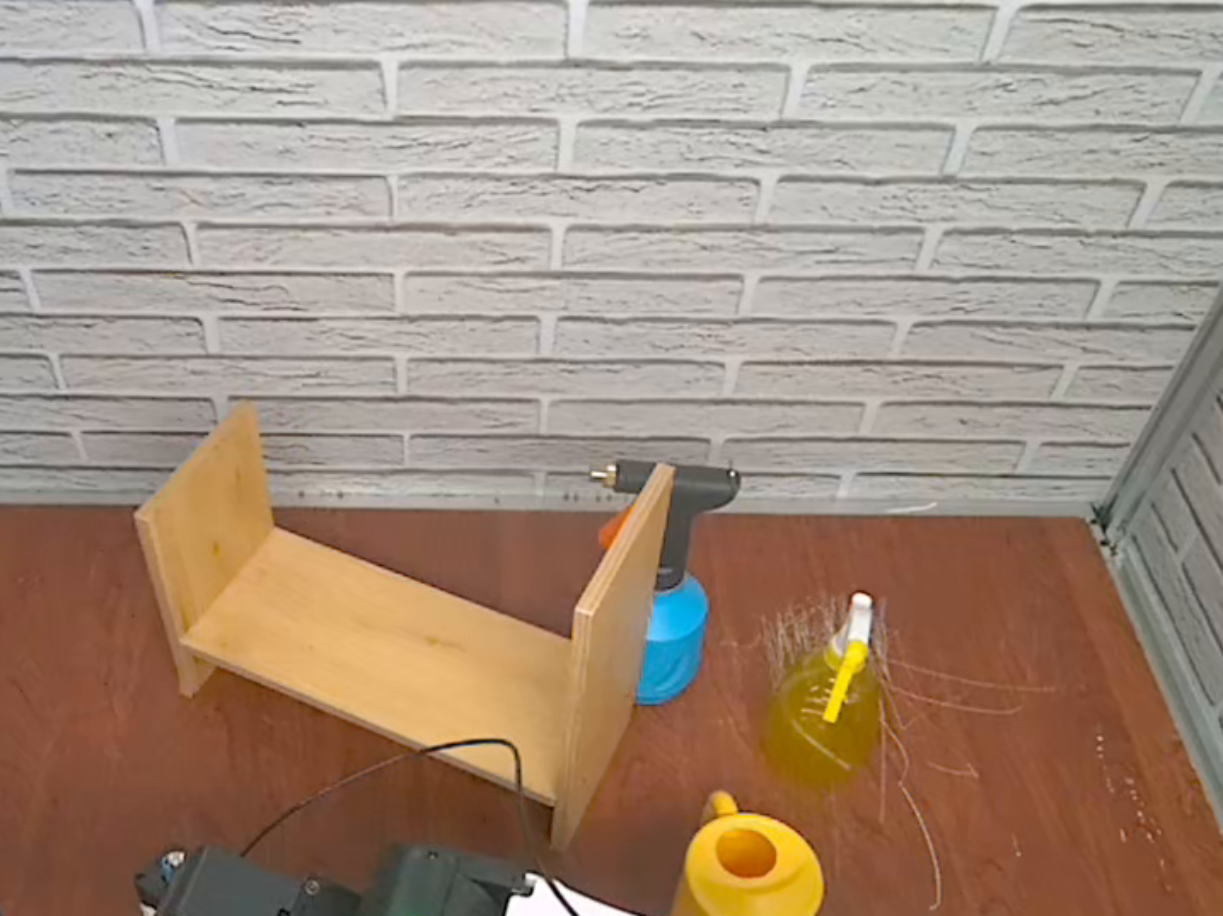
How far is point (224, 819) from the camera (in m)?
1.017
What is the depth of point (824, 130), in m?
0.966
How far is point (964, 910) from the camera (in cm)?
96.2
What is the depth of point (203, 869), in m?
0.533
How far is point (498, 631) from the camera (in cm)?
104.1
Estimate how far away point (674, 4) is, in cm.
88.8
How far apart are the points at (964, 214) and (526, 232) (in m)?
0.362
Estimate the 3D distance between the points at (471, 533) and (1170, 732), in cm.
65.3
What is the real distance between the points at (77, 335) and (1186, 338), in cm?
99.9
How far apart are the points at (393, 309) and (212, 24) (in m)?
0.279
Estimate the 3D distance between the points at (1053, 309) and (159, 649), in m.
0.837
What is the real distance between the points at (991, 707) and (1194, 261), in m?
0.416
